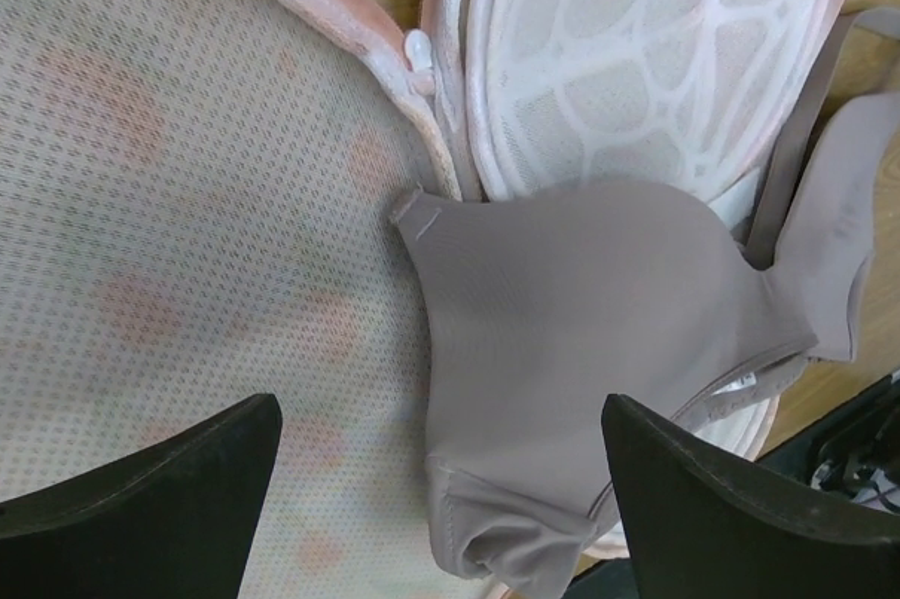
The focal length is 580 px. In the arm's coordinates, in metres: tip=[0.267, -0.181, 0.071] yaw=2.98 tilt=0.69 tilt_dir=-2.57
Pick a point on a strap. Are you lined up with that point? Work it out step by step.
Strap: at (894, 24)
Going straight down, the gripper lands at: (355, 329)
Offset right in the image ≈ 0.289 m
Offset up in the image ≈ 0.098 m
Image right, in the arm's axes = (cos(yaw), sin(yaw)) = (cos(2.98), sin(2.98)) = (-0.987, 0.161)
Image up, in the arm's axes = (-sin(yaw), cos(yaw)) = (-0.161, -0.987)
Move = offset right × image right + offset up × image up = 0.289 × (-0.987, 0.161) + 0.098 × (-0.161, -0.987) = (-0.301, -0.050) m
Goal = tip + move = (0.267, -0.181) + (-0.301, -0.050) = (-0.034, -0.231) m
Distance to move = √((-0.301)² + (-0.050)²) = 0.305 m
Lined up (within 0.02 m)? 0.305 ≥ 0.02, so no
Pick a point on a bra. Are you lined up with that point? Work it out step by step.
Bra: at (570, 296)
Going straight down, the gripper lands at: (355, 329)
Offset right in the image ≈ 0.062 m
Offset up in the image ≈ 0.010 m
Image right, in the arm's axes = (cos(yaw), sin(yaw)) = (cos(2.98), sin(2.98)) = (-0.987, 0.161)
Image up, in the arm's axes = (-sin(yaw), cos(yaw)) = (-0.161, -0.987)
Move = offset right × image right + offset up × image up = 0.062 × (-0.987, 0.161) + 0.010 × (-0.161, -0.987) = (-0.063, 0.000) m
Goal = tip + move = (0.267, -0.181) + (-0.063, 0.000) = (0.204, -0.181) m
Distance to move = √((-0.063)² + 0.000²) = 0.063 m
Lined up (within 0.02 m)? 0.063 ≥ 0.02, so no
